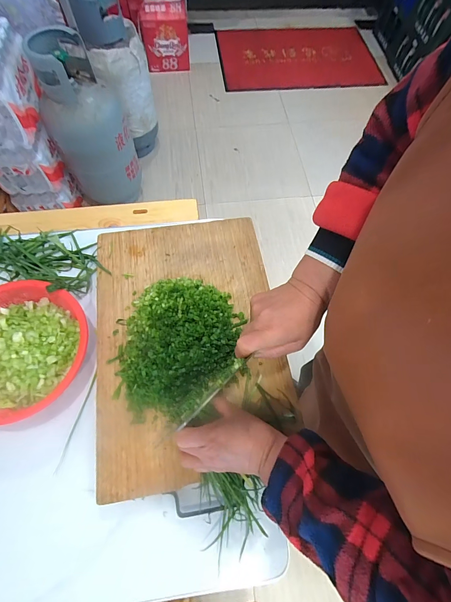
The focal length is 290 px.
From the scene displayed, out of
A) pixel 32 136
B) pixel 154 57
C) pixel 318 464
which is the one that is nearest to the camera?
pixel 318 464

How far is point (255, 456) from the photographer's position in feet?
1.15

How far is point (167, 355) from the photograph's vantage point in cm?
43.0

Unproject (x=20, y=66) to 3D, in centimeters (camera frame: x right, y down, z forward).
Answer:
(-77.9, -88.9, 109.0)

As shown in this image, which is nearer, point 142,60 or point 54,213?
point 54,213

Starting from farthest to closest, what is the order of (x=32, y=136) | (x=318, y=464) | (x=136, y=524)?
1. (x=32, y=136)
2. (x=136, y=524)
3. (x=318, y=464)

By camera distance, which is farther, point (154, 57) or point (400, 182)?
point (154, 57)

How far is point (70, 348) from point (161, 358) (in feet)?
0.51

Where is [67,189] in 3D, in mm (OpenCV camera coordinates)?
(-783, -554, 1425)

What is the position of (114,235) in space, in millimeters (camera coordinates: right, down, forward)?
(-216, -128, 561)

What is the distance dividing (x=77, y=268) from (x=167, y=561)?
48.8 centimetres

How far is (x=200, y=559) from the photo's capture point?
37.9cm

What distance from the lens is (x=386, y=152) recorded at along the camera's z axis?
304 millimetres

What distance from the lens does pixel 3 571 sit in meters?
0.37

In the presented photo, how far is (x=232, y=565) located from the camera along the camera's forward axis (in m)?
0.38

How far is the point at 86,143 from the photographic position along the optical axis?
3.771ft

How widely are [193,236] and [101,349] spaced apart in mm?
266

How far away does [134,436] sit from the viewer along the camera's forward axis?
1.395 ft

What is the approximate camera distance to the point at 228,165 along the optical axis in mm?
1673

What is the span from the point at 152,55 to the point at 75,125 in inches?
54.12

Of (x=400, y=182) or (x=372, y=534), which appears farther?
(x=372, y=534)

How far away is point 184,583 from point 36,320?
16.93 inches

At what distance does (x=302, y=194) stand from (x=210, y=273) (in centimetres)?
133.2
